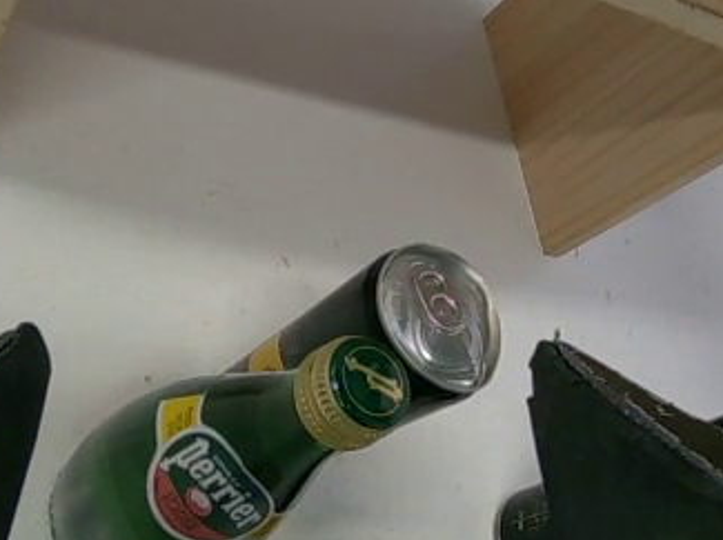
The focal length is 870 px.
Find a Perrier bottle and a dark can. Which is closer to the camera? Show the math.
Perrier bottle: pixel (192, 474), depth: about 26.0 cm
Dark can: pixel (419, 301), depth: about 30.0 cm
Compare the depths: 26.0 < 30.0
Closer: Perrier bottle
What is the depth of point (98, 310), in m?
0.395
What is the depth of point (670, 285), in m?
0.645
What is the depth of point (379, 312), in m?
0.290
